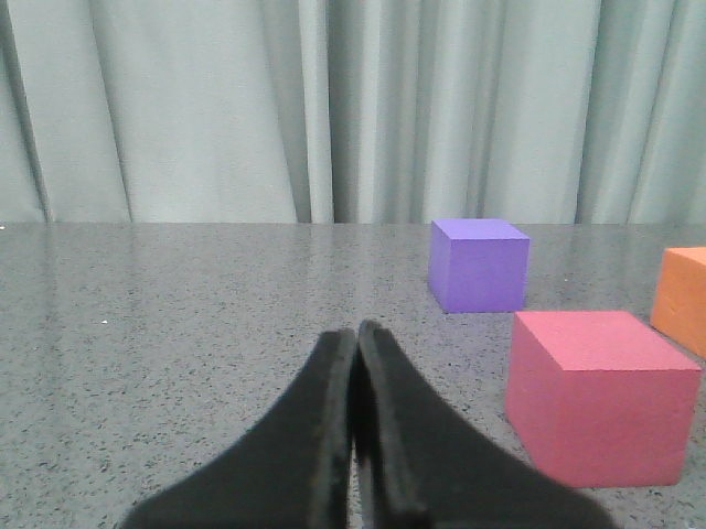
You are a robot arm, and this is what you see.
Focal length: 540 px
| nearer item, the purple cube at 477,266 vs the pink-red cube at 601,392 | pink-red cube |
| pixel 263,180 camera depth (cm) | 65.1 |
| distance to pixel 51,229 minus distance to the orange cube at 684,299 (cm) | 25.0 |
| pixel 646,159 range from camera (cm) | 68.1 |
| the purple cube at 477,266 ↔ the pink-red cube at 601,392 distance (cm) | 18.6 |
